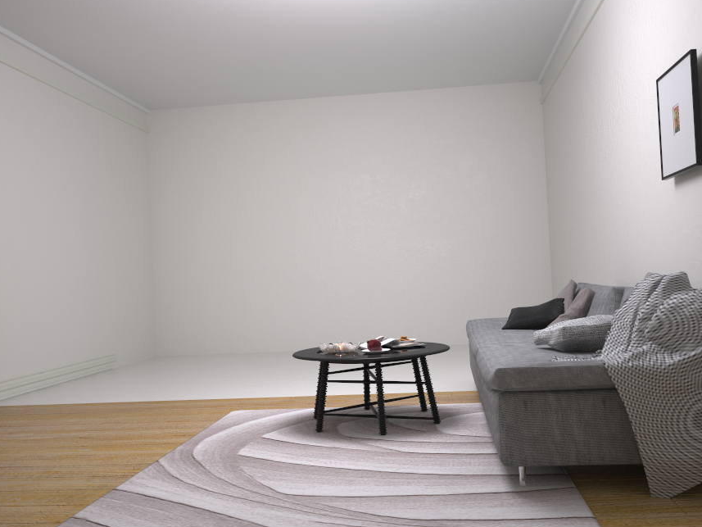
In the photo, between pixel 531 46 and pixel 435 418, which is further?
pixel 531 46

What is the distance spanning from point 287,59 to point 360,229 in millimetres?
2437

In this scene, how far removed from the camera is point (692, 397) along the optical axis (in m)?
2.70

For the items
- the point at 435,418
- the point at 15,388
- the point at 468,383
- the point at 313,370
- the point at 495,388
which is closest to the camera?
the point at 495,388

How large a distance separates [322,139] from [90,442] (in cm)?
580

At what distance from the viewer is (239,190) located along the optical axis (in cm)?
939

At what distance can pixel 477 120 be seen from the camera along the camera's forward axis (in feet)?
29.6

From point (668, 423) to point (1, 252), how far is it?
18.2 feet

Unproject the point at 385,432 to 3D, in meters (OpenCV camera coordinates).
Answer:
(0.19, 0.92, 3.96)

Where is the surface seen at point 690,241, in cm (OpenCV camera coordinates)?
(183, -12, 388)

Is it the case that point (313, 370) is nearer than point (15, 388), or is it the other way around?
point (15, 388)

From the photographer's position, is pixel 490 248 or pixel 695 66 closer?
pixel 695 66

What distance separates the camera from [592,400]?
280cm

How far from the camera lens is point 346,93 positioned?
9.11 meters

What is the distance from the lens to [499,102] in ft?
29.5

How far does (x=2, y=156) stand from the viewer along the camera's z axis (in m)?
6.34

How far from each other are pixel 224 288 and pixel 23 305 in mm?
3136

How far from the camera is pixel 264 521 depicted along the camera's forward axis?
2623 millimetres

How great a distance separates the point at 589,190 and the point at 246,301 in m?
4.68

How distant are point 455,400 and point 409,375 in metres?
1.45

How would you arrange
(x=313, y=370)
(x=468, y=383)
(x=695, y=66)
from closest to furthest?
(x=695, y=66), (x=468, y=383), (x=313, y=370)

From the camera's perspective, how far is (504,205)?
8966 mm

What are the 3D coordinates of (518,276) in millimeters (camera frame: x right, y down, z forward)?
(2066, 162, 8935)
